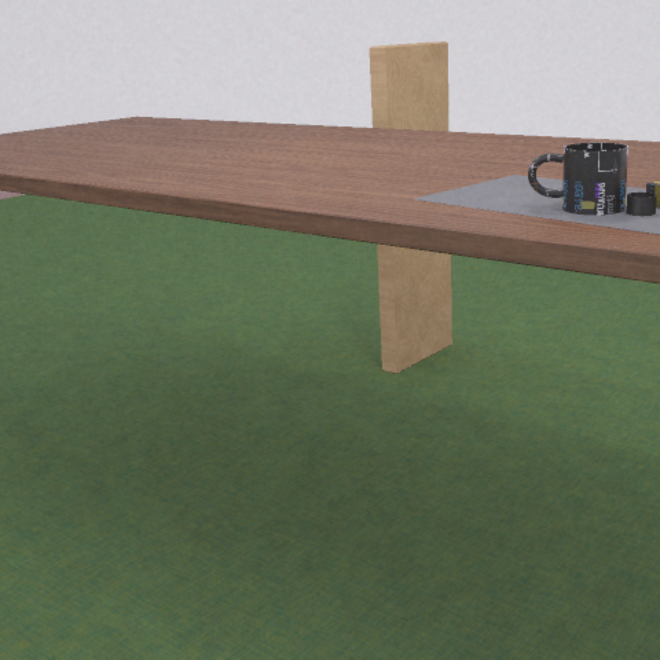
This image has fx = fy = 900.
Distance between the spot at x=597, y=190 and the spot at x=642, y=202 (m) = 0.052
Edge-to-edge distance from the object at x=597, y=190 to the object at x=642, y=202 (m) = 0.005
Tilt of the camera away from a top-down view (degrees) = 71
